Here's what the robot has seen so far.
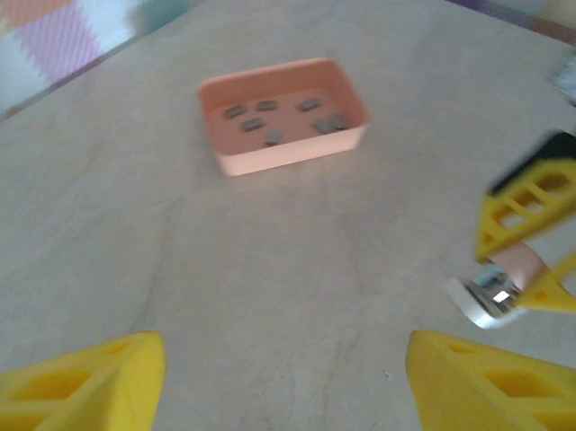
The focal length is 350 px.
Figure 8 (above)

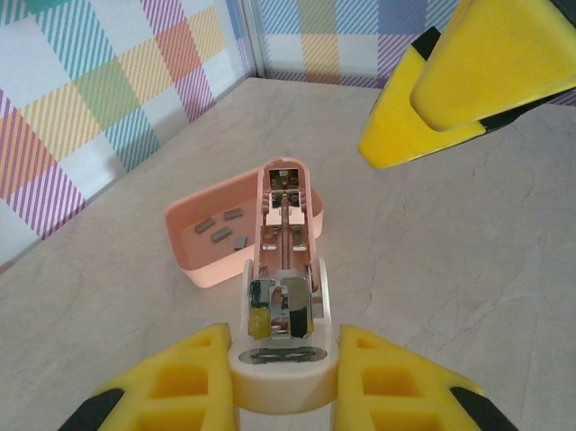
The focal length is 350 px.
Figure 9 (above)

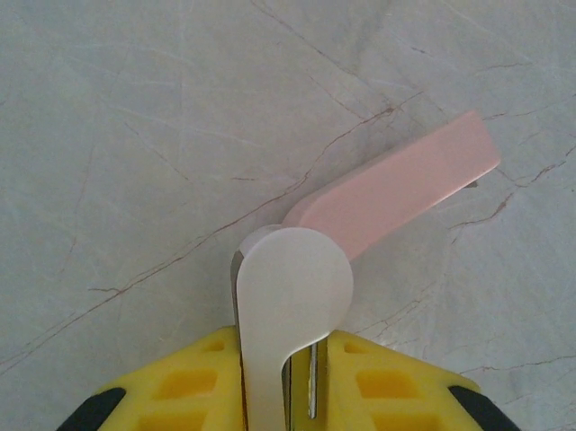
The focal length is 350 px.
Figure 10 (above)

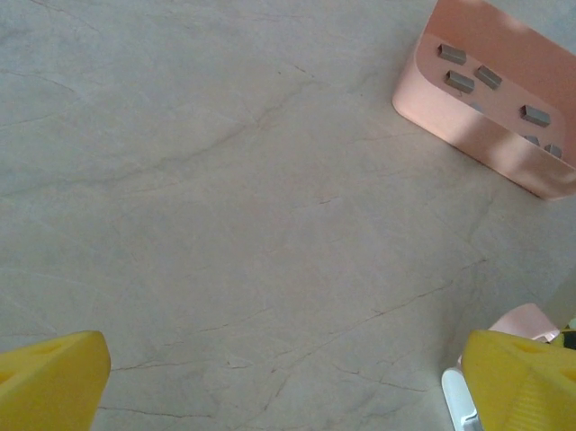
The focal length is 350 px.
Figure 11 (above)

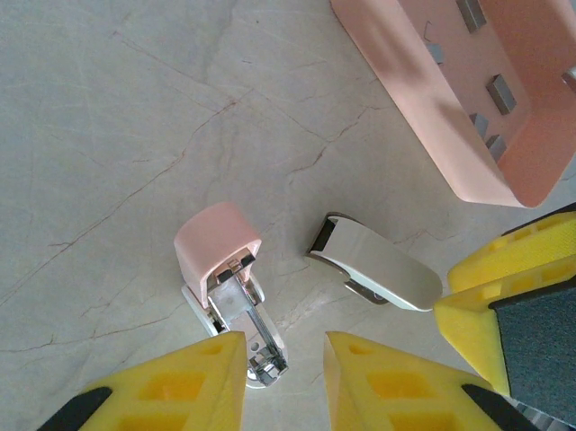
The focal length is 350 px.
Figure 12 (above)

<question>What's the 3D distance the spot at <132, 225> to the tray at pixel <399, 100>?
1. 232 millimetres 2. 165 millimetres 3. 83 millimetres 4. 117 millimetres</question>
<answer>2.</answer>
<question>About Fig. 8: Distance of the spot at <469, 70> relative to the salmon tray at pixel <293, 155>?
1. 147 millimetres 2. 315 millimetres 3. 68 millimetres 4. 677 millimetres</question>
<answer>2.</answer>
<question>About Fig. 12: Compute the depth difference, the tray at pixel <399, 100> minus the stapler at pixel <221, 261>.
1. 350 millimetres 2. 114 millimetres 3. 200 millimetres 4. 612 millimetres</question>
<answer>2.</answer>
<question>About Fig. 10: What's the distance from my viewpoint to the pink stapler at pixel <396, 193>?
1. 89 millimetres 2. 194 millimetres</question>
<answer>1.</answer>
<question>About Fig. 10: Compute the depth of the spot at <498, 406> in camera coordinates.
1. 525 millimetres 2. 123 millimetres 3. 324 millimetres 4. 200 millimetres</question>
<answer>2.</answer>
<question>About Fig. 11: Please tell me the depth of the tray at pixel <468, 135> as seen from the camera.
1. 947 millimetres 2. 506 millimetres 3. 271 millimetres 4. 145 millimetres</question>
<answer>3.</answer>
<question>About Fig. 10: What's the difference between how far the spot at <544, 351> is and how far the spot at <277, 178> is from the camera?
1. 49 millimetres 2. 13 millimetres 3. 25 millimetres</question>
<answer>3.</answer>
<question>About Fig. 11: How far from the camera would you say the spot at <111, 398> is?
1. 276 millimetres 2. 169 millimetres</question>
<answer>2.</answer>
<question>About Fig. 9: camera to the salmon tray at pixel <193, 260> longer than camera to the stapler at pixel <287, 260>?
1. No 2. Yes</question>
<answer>2.</answer>
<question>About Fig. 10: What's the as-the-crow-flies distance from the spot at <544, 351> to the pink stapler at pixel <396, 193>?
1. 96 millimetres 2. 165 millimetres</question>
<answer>1.</answer>
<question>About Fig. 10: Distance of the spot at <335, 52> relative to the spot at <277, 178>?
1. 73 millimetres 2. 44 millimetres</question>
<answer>2.</answer>
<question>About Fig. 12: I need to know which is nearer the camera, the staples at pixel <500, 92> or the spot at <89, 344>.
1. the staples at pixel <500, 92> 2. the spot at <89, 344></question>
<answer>2.</answer>
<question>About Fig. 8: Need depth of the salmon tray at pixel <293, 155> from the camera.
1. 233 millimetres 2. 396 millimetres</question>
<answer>2.</answer>
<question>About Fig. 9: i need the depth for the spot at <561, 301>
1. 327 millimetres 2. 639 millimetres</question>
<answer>1.</answer>
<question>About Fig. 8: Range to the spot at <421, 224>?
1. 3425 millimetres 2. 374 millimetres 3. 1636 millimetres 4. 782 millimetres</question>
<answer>2.</answer>
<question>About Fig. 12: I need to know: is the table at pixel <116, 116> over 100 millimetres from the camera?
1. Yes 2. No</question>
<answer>1.</answer>
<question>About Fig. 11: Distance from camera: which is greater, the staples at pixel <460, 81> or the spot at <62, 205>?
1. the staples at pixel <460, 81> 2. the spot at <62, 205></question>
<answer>1.</answer>
